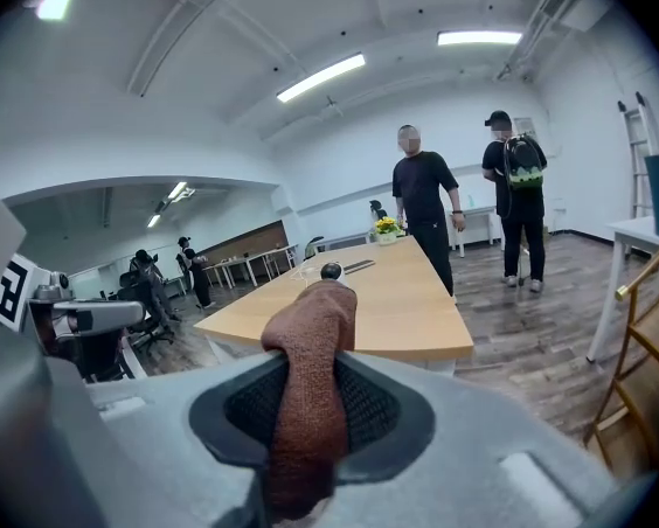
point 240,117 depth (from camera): 2.22 m
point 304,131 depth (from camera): 3.16 m
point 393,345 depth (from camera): 0.27 m
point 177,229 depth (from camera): 5.22 m
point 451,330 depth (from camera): 0.26 m
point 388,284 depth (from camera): 0.52 m
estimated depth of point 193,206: 4.92 m
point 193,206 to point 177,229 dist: 1.29 m
